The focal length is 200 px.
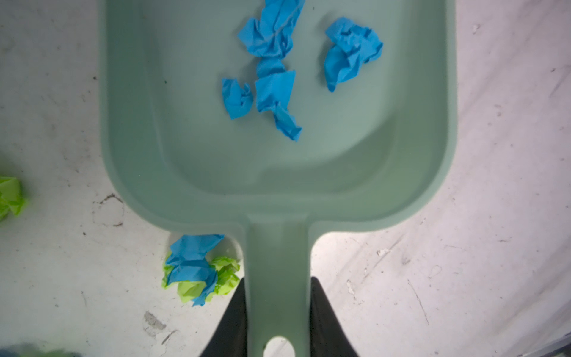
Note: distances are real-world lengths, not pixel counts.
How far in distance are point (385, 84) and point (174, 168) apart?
0.380 feet

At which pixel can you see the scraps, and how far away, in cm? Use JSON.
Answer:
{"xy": [271, 92], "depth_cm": 9.9}

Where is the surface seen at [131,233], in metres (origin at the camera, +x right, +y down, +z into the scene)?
(-0.097, 0.035, 0.131)

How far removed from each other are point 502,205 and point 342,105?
0.397ft

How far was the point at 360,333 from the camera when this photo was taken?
15.2 centimetres

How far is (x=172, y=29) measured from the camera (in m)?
0.099

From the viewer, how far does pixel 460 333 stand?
0.153 m

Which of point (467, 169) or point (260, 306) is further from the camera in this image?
point (467, 169)

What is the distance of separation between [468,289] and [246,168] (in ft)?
0.575

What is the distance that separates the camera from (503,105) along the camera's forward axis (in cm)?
11.1

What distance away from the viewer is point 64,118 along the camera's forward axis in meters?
0.113

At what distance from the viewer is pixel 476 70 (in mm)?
106

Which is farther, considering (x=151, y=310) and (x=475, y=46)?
(x=151, y=310)

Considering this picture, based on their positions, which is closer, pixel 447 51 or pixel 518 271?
pixel 447 51

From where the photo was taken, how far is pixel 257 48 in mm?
97

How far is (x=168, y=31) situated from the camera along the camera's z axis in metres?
0.099

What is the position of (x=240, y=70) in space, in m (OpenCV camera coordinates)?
(-0.020, -0.050, 0.103)

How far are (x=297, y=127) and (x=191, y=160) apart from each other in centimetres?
5.9
